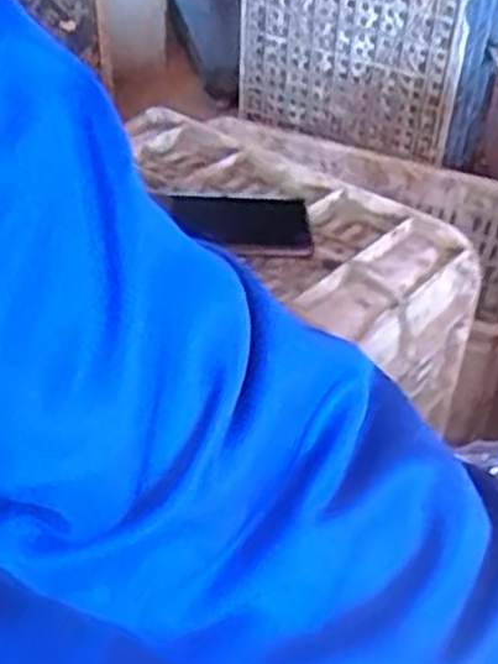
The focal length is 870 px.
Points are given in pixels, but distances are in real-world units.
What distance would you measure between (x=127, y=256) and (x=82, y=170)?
2.8cm

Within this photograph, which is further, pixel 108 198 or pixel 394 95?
pixel 394 95

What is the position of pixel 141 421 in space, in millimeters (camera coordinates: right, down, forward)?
(-32, 27, 258)

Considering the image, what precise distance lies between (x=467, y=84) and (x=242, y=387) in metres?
1.268

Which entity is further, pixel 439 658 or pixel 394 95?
pixel 394 95

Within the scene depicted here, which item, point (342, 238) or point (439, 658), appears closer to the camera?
point (439, 658)

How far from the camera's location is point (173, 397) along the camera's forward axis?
0.263 meters

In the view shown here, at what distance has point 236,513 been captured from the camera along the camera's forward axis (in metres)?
0.275

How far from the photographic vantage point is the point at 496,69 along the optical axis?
1452 millimetres

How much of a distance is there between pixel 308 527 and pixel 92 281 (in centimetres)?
10.4

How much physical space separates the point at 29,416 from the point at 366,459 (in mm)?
115

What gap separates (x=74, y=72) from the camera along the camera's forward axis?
0.271 m

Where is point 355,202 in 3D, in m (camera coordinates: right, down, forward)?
(0.083, -0.099, 0.686)

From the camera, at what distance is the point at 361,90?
1.374 metres

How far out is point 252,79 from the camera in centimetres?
144.7

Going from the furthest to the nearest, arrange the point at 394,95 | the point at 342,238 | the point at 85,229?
1. the point at 394,95
2. the point at 342,238
3. the point at 85,229

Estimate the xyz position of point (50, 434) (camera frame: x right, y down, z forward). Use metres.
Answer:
(-0.055, 0.029, 0.245)

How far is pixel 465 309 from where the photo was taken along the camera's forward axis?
66.5 centimetres

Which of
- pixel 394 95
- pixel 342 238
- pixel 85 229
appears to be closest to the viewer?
pixel 85 229

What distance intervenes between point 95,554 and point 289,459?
69mm

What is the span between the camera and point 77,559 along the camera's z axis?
0.907ft

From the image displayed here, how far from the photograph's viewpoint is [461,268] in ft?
2.118

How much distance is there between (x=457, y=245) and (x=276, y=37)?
86.0 centimetres
